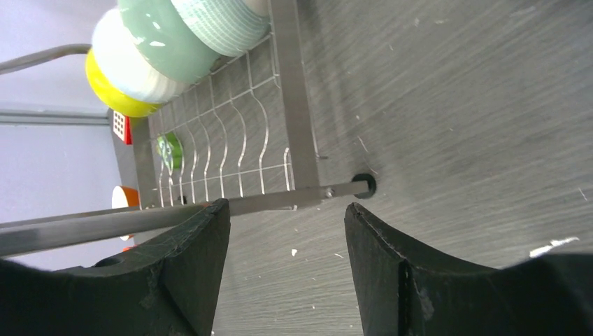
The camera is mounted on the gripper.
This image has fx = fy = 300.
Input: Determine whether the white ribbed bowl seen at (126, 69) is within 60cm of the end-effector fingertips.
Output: Yes.
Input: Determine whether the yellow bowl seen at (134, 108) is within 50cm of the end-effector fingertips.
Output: Yes.
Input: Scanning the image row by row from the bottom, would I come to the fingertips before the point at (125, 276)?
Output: No.
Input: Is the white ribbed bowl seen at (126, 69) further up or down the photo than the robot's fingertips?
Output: Up.
